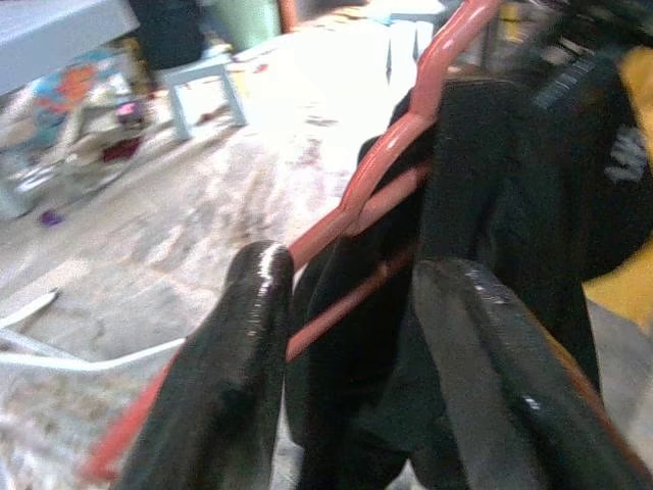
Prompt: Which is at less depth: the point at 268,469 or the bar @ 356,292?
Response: the point at 268,469

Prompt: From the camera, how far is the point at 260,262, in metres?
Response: 0.088 m

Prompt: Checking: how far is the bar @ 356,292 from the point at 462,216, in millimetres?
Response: 53 mm

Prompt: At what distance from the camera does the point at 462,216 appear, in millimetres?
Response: 134 mm

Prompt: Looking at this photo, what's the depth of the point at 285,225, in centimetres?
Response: 131.6 cm

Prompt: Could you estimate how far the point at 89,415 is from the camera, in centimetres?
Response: 91.1 cm

